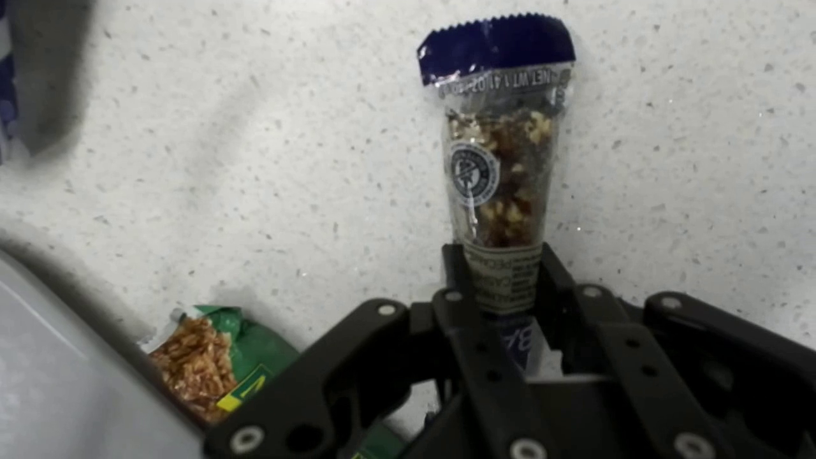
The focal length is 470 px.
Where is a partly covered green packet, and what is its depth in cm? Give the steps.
Position in the image: (220, 367)
Edge pixels: (173, 392), (250, 320)
Size in pixels = sqrt((250 - 173)^2 + (392 - 320)^2) = 105 px
Actual size: about 4.0 cm
Depth = focal length * actual size / size in pixels = 470 * 4.0 / 105 = 17.9 cm
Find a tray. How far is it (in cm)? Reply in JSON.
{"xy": [66, 377], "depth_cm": 21.0}
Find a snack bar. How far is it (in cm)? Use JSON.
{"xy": [501, 179], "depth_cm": 13.6}
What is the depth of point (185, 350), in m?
0.18
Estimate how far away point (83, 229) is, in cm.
18.4
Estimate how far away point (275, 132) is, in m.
0.16
